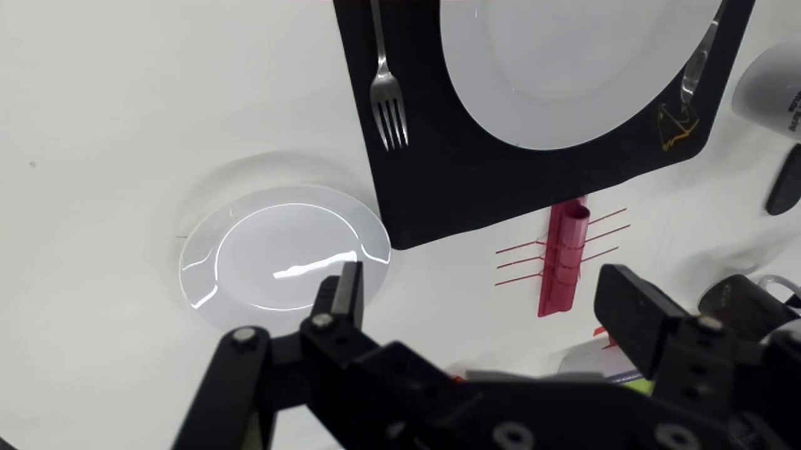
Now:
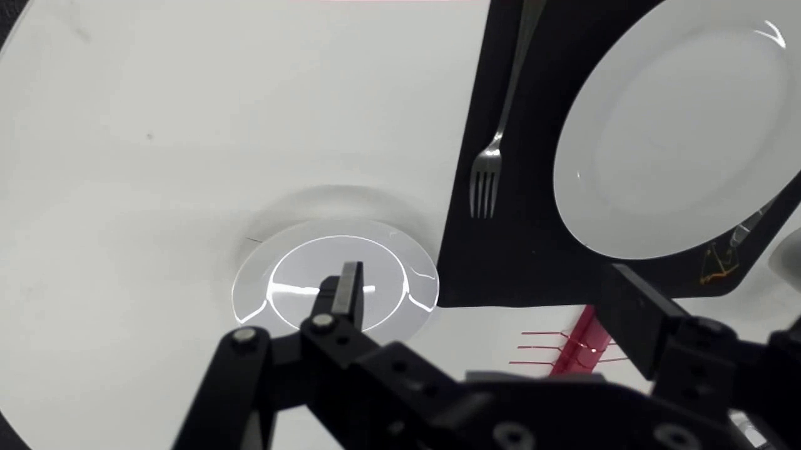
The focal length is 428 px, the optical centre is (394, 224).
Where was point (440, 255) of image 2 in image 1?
[377, 199]
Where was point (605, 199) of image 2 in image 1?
[522, 91]
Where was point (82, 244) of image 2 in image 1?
[21, 285]
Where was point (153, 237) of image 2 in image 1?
[85, 259]
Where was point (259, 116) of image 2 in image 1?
[129, 110]
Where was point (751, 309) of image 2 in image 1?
[728, 159]
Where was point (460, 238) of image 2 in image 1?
[390, 175]
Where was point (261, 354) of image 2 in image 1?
on the gripper
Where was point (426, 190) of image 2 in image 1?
[334, 137]
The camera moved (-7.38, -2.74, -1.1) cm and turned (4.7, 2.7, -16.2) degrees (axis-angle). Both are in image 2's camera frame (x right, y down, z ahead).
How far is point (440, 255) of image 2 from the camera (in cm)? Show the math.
Same point in image 1: (377, 199)
Lens distortion: small
With the camera's turn undone = (377, 199) rotated by (-4.7, -2.7, 16.2) degrees = (360, 227)
Parallax in x = 360 − 440 = -80 px
Pixels from centre = 360 − 394 = -34 px
Depth = (focal length × move right − pixels from centre × move ahead) / parallax = (428 × (-7.38) − (-34) × (-1.1)) / (-80) = (-3158.64 − 37.4) / (-80) = -3196.04 / (-80) = 40.0 cm
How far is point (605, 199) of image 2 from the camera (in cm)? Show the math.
Same point in image 1: (522, 91)
Lens distortion: small
With the camera's turn undone = (522, 91) rotated by (-4.7, -2.7, 16.2) degrees = (524, 166)
Parallax in x = 524 − 605 = -81 px
Pixels from centre = 524 − 394 = 130 px
Depth = (focal length × move right − pixels from centre × move ahead) / parallax = (428 × (-7.38) − 130 × (-1.1)) / (-81) = (-3158.64 − (-143)) / (-81) = -3015.64 / (-81) = 37.2 cm
